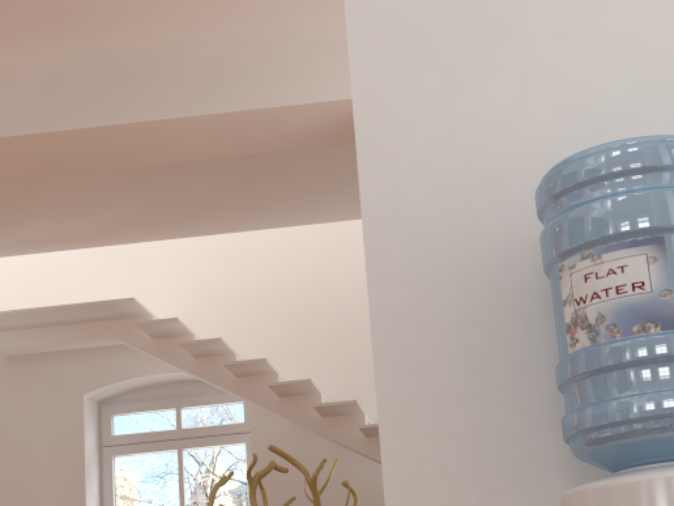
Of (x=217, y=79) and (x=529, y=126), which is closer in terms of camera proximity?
(x=529, y=126)

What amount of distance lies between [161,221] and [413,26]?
17.6ft

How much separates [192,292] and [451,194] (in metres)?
6.98

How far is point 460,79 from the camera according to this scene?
257cm

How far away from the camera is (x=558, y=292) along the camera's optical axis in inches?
82.1

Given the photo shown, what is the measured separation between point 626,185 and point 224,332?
736 centimetres

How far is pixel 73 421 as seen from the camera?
914cm

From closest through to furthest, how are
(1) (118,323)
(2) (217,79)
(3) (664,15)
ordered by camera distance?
(3) (664,15) → (2) (217,79) → (1) (118,323)

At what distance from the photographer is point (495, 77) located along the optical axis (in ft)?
8.40

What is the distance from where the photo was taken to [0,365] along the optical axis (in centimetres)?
936

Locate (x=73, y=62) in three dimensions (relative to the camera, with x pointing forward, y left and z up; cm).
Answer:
(553, 121, 87)

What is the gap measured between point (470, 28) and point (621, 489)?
1.17 metres

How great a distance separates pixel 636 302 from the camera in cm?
194

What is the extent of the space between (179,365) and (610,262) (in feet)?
22.0

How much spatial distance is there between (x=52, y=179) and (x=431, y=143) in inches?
191

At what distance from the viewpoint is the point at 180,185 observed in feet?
23.7

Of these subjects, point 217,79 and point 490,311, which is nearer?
point 490,311

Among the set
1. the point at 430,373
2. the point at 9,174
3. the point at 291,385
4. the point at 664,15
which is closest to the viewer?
the point at 430,373

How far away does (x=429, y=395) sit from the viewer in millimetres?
2369

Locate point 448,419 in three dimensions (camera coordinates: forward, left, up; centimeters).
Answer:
(235, -23, -34)

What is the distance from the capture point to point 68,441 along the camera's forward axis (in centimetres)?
910

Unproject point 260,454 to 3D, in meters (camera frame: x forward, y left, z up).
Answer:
(8.86, 0.58, -1.54)

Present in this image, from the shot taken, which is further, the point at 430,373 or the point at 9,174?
the point at 9,174
